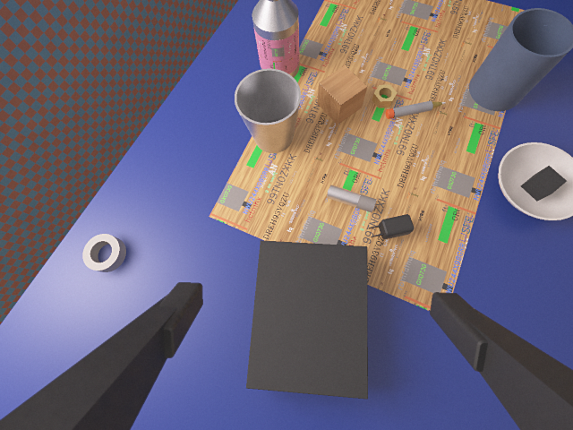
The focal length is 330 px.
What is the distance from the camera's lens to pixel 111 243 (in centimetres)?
47.4

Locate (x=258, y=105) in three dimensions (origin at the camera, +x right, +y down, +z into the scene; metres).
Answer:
(-0.043, -0.169, 0.503)

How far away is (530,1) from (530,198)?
394 mm

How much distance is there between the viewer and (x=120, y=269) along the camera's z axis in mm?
481

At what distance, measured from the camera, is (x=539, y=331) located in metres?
0.43

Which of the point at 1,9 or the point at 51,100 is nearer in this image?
the point at 1,9

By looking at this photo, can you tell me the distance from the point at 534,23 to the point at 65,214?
3.195 feet

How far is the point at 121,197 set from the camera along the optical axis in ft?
1.70

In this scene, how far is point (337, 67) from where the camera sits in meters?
0.57

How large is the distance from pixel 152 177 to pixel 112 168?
41.3cm

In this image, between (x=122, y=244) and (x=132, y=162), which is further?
(x=132, y=162)

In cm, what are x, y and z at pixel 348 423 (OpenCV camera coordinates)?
(7.7, 25.9, 40.7)

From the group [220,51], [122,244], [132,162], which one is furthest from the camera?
[220,51]

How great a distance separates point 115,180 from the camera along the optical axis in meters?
0.53

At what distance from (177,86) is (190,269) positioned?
32.6 centimetres

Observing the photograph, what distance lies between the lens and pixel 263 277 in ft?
1.35

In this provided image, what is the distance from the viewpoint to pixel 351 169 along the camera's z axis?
0.51 metres
